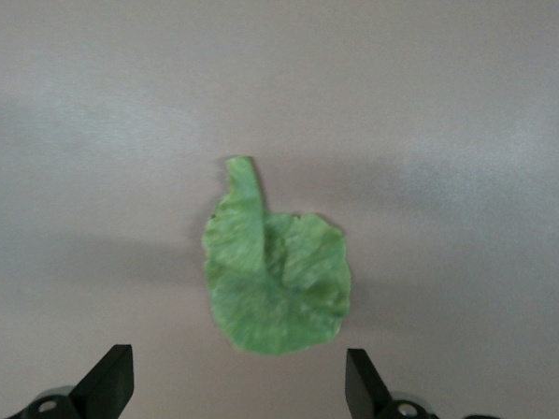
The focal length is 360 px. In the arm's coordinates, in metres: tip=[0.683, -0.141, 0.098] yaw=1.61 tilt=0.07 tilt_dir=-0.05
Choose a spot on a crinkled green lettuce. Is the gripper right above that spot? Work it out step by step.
Crinkled green lettuce: at (275, 267)
Spot straight below the gripper: (249, 292)
Gap right in the picture ≈ 0.020 m
Gap up in the picture ≈ 0.018 m
Picture right, in the arm's axes = (cos(yaw), sin(yaw)) = (cos(1.61), sin(1.61)) = (-0.039, 0.999)
Picture up, in the arm's axes = (-sin(yaw), cos(yaw)) = (-0.999, -0.039)
Move = gap right × picture right + gap up × picture up = 0.020 × (-0.039, 0.999) + 0.018 × (-0.999, -0.039) = (-0.019, 0.019) m
Goal = tip + move = (0.683, -0.141) + (-0.019, 0.019) = (0.664, -0.122) m
Distance to move = √((-0.019)² + 0.019²) = 0.027 m
Lined up (within 0.02 m)? 0.027 ≥ 0.02, so no
